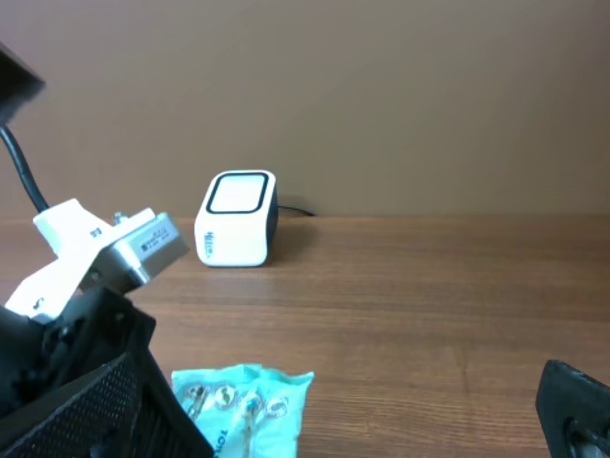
Operator: Gripper needs to face the pale teal wipes packet. What's the shift across and up/down? (Unit: millimeters) Answer in JSON. Count right and up as positive.
Robot: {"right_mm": -96, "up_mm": -182}
Operator: distance camera the pale teal wipes packet
(Unit: millimeters) Answer in JSON.
Robot: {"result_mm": 327}
